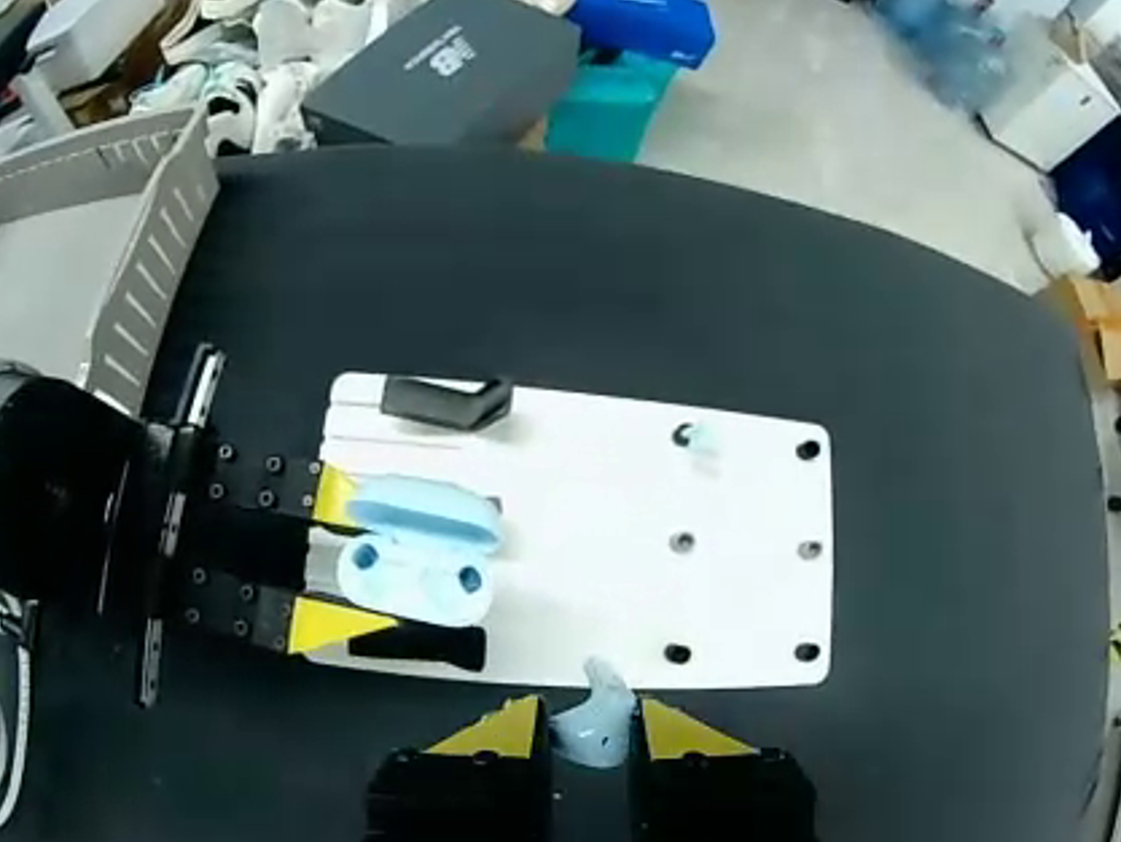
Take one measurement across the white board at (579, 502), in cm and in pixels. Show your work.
Actual span ≈ 15.6 cm
Endpoints: (564, 684), (589, 397)
Span in the image = sqrt((589 - 564)^2 + (684 - 397)^2) = 288 px
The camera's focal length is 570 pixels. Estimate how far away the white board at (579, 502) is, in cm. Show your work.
Depth = focal length * actual span / span in the image = 570 * 15.6 / 288 = 30.9 cm
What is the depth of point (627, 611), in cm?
29.4
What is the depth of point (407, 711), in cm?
27.2
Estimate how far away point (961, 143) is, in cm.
163.8
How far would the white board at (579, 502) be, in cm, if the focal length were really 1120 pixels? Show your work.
Depth = focal length * actual span / span in the image = 1120 * 15.6 / 288 = 60.7 cm
